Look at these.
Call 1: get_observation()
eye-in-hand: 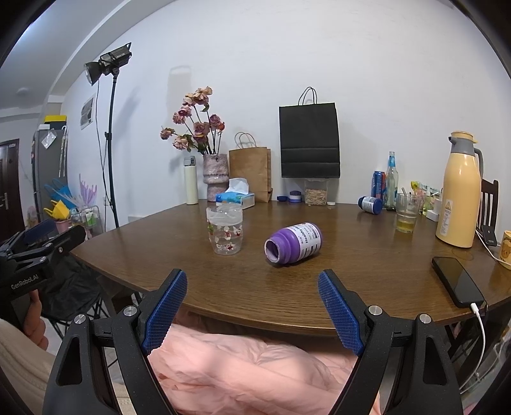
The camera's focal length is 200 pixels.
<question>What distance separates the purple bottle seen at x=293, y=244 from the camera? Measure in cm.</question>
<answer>30.9 cm</answer>
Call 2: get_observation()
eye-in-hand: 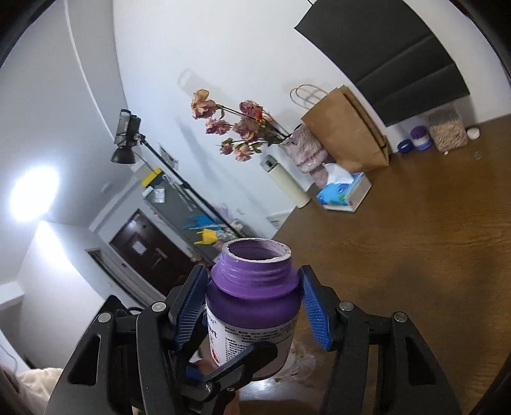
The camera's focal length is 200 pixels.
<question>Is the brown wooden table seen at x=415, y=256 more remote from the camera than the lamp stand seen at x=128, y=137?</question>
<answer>no</answer>
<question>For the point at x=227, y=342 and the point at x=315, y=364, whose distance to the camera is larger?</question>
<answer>the point at x=315, y=364</answer>
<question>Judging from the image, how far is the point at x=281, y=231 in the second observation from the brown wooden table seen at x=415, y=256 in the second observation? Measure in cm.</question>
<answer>51.6 cm</answer>
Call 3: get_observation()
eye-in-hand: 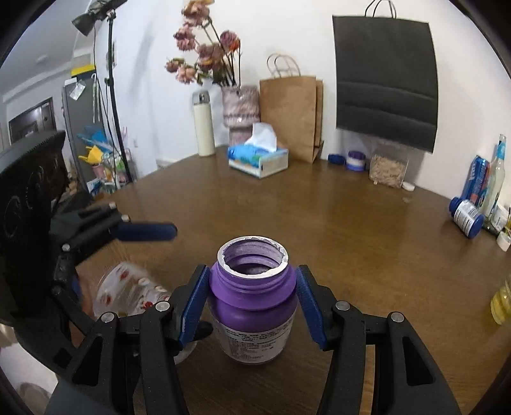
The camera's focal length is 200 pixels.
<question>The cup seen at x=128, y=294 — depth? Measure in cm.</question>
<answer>13.1 cm</answer>
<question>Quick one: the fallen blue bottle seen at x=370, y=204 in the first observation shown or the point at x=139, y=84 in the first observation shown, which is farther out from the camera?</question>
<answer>the point at x=139, y=84 in the first observation shown</answer>
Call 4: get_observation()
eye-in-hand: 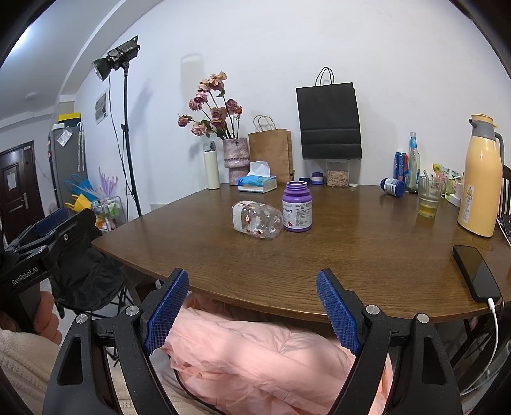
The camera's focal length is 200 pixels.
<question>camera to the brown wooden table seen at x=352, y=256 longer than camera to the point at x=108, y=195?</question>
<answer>no</answer>
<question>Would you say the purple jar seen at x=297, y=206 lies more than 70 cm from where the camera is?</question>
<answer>no</answer>
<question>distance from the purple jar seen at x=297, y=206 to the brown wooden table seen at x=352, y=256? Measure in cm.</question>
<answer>14.3 cm</answer>
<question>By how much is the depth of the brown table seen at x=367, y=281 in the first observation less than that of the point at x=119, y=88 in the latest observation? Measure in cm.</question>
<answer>97.3 cm</answer>
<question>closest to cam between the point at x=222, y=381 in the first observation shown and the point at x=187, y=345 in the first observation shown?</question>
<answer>the point at x=222, y=381 in the first observation shown</answer>
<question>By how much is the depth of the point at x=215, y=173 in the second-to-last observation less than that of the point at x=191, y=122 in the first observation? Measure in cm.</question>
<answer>48.1 cm</answer>
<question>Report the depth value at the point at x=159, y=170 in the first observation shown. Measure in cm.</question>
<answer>115.7 cm</answer>
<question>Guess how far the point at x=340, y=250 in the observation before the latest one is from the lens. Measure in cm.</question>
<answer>24.9 cm</answer>
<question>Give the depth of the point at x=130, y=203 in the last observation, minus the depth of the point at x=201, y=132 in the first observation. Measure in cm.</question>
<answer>81.3 cm</answer>
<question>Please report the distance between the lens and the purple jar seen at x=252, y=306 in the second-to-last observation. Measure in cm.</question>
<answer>9.7 cm</answer>
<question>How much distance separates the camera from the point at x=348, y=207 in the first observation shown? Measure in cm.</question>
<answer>78.0 cm</answer>
